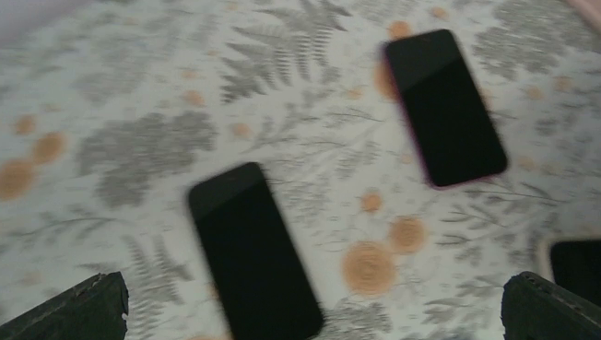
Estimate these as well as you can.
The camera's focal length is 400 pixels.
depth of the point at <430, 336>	29.6cm.
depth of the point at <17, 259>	33.9cm.
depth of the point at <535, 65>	36.0cm.
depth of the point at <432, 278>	30.9cm.
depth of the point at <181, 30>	40.2cm.
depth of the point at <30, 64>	40.3cm.
